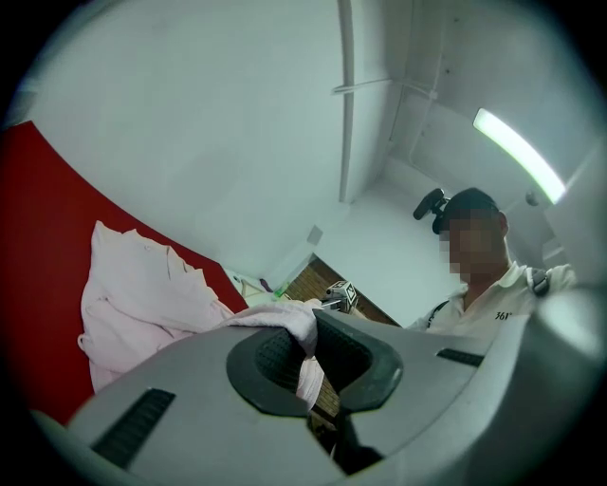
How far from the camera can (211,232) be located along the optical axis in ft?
2.358

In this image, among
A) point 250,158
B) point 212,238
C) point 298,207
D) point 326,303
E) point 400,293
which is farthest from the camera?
point 400,293

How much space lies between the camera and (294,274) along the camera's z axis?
171.3 centimetres

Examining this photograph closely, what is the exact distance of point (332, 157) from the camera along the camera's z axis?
1.116 metres

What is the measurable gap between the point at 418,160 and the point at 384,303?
188.9 cm

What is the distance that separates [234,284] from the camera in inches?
33.20

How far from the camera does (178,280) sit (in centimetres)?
40.1

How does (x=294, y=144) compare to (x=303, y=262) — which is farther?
(x=303, y=262)

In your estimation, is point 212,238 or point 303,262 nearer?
point 212,238

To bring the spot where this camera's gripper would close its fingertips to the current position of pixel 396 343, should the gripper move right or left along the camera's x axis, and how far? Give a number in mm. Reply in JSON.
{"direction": "right", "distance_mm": 36}

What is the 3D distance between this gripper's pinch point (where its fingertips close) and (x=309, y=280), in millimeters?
1714

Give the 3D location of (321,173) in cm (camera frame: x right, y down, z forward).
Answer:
(11.9, -57.5, 116.2)

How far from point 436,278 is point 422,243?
19.38 inches

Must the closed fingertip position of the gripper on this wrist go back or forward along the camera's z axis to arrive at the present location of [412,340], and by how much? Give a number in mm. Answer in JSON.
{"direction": "back", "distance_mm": 56}

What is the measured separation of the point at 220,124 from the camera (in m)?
0.432

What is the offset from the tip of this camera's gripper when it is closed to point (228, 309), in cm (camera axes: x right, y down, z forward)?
(-33.8, 23.5, 40.4)

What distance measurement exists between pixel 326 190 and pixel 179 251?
1.292 meters

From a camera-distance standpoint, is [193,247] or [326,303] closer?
[326,303]

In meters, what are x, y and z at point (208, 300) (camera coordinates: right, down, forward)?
(-0.381, 0.231, 0.460)

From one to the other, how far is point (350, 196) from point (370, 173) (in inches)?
18.32

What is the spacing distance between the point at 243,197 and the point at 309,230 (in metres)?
0.994

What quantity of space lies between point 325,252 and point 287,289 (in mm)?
667

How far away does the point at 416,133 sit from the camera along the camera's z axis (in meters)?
1.266

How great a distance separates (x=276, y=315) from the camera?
9.2 centimetres

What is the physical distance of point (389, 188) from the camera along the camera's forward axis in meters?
2.032

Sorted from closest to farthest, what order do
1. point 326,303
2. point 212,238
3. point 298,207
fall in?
point 326,303
point 212,238
point 298,207

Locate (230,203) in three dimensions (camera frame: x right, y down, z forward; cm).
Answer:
(-42.1, -20.0, 71.6)
